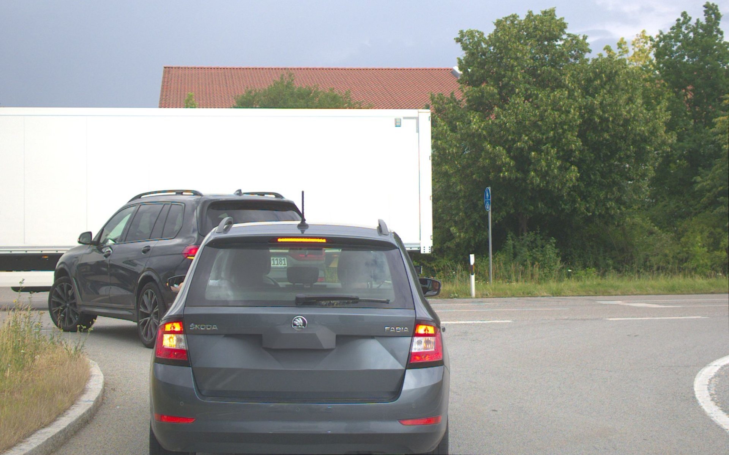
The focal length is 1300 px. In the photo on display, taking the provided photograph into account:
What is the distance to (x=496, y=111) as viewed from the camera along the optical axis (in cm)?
4052

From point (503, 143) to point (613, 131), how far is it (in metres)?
3.39

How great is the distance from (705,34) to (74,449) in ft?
142

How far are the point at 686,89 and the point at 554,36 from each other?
9.09m

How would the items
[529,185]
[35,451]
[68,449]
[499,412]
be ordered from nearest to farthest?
[35,451] < [68,449] < [499,412] < [529,185]

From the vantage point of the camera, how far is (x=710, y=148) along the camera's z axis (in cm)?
4553

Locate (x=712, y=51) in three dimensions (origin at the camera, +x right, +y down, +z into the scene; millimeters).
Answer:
(12825, -6245, 47678)

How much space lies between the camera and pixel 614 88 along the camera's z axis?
38.3 m

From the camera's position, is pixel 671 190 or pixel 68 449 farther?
pixel 671 190

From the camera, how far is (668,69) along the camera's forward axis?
1901 inches

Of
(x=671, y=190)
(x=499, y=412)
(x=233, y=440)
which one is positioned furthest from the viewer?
(x=671, y=190)

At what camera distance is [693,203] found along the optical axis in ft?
151

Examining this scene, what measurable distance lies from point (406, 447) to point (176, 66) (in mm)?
61657

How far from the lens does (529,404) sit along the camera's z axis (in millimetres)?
10644

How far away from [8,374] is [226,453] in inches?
170

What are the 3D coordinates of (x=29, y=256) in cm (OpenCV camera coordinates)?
(-663, 66, 2590)

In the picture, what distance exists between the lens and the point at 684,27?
48.1 m

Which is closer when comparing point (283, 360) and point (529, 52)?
point (283, 360)

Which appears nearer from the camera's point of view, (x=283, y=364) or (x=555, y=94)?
(x=283, y=364)

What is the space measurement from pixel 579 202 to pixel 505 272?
10.2ft

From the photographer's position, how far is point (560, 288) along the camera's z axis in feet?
104

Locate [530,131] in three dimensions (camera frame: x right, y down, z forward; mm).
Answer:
(4956, -2664, 38167)

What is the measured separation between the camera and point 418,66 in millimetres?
68340
